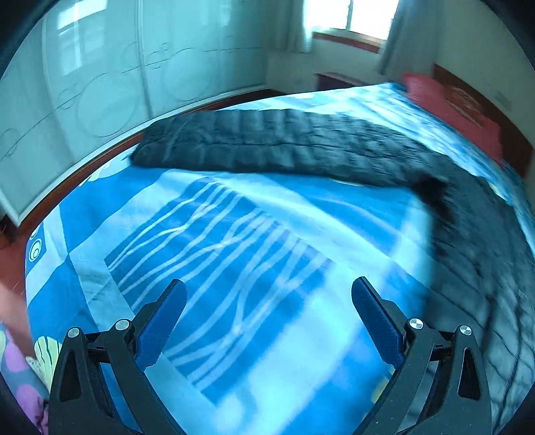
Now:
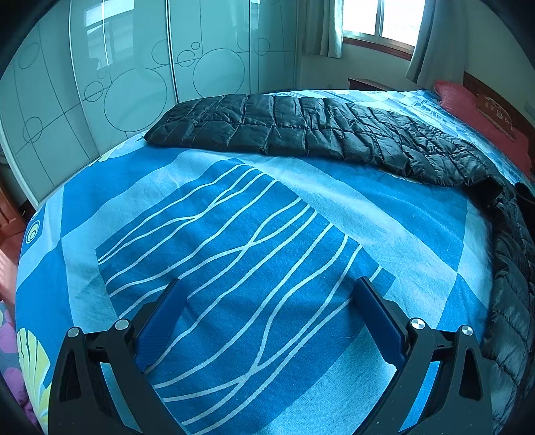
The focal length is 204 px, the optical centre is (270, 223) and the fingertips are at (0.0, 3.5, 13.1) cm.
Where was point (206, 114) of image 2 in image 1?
[180, 135]
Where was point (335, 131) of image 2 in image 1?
[290, 146]
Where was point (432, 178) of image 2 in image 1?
[374, 181]
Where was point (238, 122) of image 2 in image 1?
[209, 142]
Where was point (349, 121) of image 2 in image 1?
[303, 134]
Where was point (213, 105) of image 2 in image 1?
[186, 125]
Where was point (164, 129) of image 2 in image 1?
[146, 150]
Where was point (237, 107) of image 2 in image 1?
[208, 126]
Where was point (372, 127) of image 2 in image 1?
[324, 138]
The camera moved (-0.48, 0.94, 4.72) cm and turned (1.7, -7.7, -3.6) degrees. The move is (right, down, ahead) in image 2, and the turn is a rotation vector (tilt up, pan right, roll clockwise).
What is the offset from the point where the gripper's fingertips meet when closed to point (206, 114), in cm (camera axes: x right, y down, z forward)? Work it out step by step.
Same point in image 1: (180, 135)
Lens distortion: significant, but it mostly cancels in the depth
Corrected for the turn = (180, 135) rotated by (-1.7, 7.7, 3.6) degrees = (217, 142)
Parallax in y = 142 - 114 = 28 px
Pixels from centre = 142 - 223 = -81 px
Depth = (focal length · move down - pixels from centre · move ahead) / parallax = (204 · 0.94 - (-81) · 4.72) / 28 = (191.76 - (-382.32)) / 28 = 574.08 / 28 = 20.5 cm
Right of the camera ≈ -7.5 cm
Down from the camera ≈ -12.6 cm
Offset = (right, down, depth) - fingertips = (-7.5, -12.6, 20.5) - (0.0, 3.5, 13.1) = (-7.5, -16.1, 7.4) cm
Between the fingers? no
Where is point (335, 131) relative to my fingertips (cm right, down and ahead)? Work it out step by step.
Same point in image 1: (290, 146)
Lens distortion: too large to triangulate
Depth ≈ 19.0 cm
Right of the camera ≈ 6.9 cm
Down from the camera ≈ -9.6 cm
Offset = (right, down, depth) - fingertips = (6.9, -9.6, 19.0) - (0.0, 3.5, 13.1) = (6.9, -13.1, 5.9) cm
Between the fingers? no
